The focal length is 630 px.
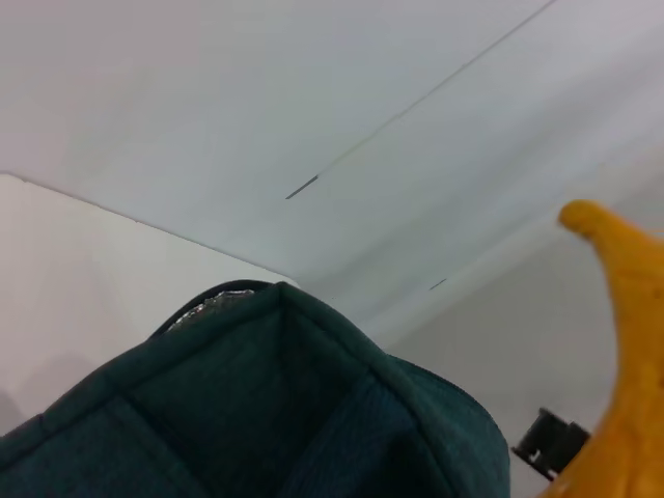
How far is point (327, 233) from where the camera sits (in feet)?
2.68

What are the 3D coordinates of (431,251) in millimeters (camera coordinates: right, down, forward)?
(186, 0, 1109)

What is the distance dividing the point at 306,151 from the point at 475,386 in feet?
3.69

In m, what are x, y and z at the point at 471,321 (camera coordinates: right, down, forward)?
(0.368, 0.175, 1.596)

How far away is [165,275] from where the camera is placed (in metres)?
0.57

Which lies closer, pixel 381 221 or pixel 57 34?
pixel 57 34

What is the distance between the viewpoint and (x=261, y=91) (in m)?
0.50

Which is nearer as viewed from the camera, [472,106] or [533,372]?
[472,106]

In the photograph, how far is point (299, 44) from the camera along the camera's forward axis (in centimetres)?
47.6

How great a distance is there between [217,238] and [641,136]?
835 mm

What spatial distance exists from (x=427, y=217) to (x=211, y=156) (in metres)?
0.48

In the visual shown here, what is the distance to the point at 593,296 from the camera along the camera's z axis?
1.53 m

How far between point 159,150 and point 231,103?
0.07 m

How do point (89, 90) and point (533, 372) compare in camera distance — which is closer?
point (89, 90)

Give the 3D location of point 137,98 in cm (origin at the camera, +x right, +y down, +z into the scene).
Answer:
(-13.1, -10.7, 44.4)

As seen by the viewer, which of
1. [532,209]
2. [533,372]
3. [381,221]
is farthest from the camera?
[533,372]

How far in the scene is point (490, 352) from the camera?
157.6cm

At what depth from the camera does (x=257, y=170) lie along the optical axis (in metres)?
0.60

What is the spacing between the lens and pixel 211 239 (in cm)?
67.6

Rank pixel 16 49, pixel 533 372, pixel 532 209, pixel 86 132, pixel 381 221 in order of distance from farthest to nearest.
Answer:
pixel 533 372 > pixel 532 209 > pixel 381 221 > pixel 86 132 > pixel 16 49

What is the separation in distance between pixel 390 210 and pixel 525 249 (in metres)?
0.73

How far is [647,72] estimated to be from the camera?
870 mm

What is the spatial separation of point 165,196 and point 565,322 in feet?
4.06
